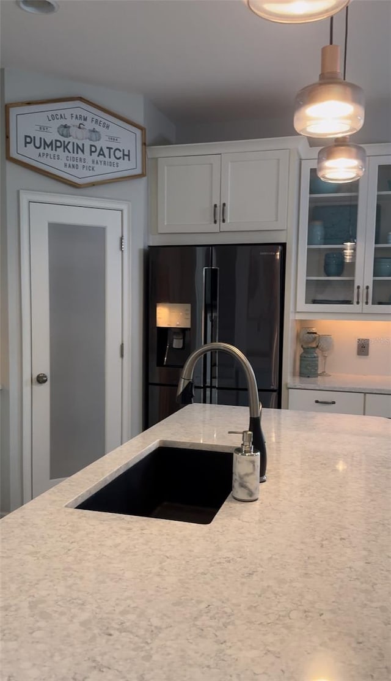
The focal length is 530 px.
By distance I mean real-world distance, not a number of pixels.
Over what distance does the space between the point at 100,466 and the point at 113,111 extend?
2.59 metres

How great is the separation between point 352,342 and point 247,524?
9.40ft

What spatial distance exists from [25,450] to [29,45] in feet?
7.40

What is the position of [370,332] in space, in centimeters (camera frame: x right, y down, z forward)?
(126, -6, 379)

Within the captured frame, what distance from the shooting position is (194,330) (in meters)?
3.40

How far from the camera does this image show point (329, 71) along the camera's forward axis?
133 centimetres

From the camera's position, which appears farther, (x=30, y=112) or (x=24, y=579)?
(x=30, y=112)

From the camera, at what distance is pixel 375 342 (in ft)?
12.4

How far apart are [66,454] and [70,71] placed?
7.57 ft

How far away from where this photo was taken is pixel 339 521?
1.20 meters

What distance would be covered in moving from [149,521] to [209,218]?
101 inches

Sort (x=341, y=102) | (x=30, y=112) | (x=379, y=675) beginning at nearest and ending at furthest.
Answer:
(x=379, y=675) → (x=341, y=102) → (x=30, y=112)

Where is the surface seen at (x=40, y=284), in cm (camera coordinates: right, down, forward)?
(-94, -34, 319)

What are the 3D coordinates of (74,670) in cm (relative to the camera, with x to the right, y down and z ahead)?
(-16, 45, 71)

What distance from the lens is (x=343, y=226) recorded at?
350 cm

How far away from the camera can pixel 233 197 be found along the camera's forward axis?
3404 mm

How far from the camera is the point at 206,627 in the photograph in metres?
0.81

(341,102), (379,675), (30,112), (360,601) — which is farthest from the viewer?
(30,112)

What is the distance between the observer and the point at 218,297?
335 cm

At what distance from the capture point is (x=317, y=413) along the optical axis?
7.49 feet

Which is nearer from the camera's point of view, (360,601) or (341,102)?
(360,601)

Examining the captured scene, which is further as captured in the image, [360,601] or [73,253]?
[73,253]

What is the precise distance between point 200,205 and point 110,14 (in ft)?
4.24
